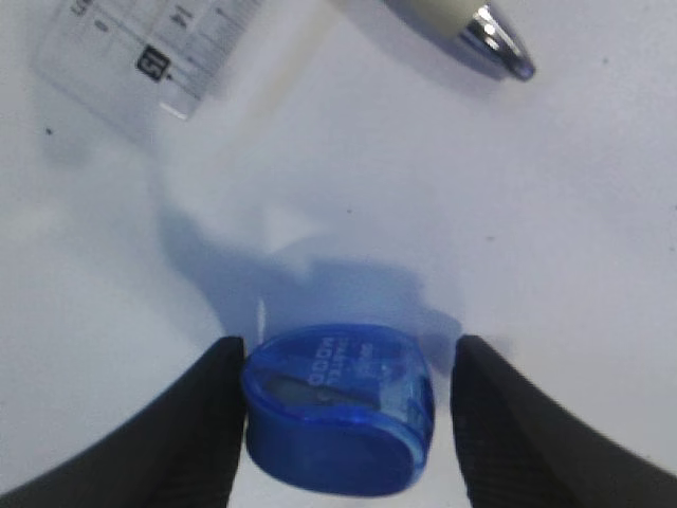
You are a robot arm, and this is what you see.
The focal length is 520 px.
Input: Depth comparison between pixel (445, 193) and the blue pencil sharpener at (339, 407): which is farther?
Output: pixel (445, 193)
Input: How far is pixel (41, 329) from the blue pencil sharpener at (339, 407), in centimetres? A rough figure will do. Just the number.
Output: 8
Input: Work out whether pixel (125, 43) or pixel (41, 329) is the more distant one.
Output: pixel (41, 329)
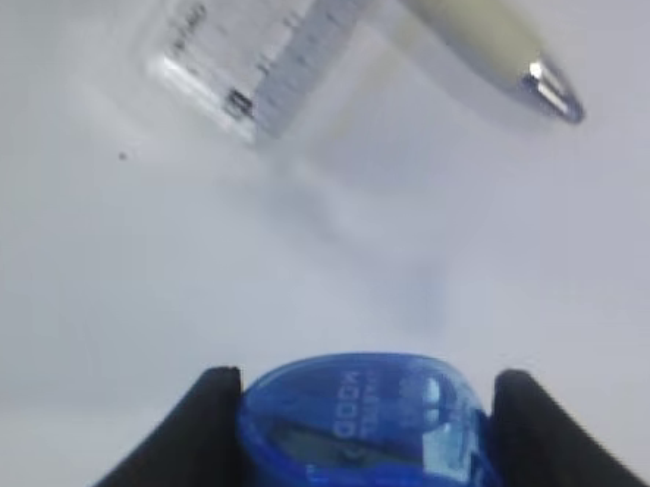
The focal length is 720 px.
Input: Depth comparison between pixel (15, 219) and the blue pencil sharpener at (363, 477): which is farther?
Output: pixel (15, 219)
Input: How far is the blue pencil sharpener at (363, 477) from pixel (22, 477), in centimetres? A rough figure will do. Just the number.
Output: 14
Input: Work out whether pixel (209, 125) or pixel (22, 477) is the more distant one.
Output: pixel (22, 477)
